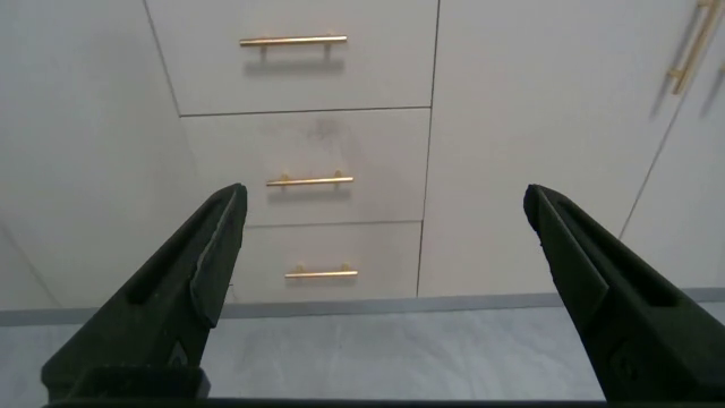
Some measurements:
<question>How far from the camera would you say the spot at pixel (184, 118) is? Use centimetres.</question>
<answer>About 59.7 cm.</answer>
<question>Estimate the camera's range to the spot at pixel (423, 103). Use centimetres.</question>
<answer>The depth is 60.8 cm.</answer>
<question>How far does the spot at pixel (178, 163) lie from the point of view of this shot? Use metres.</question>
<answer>It's roughly 0.644 m from the lens.</answer>
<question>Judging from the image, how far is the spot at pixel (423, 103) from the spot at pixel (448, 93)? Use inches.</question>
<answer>~1.7 in</answer>
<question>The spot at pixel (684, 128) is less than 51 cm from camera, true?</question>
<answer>Nope</answer>
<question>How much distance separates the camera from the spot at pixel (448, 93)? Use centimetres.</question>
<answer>Estimated at 60.1 cm.</answer>
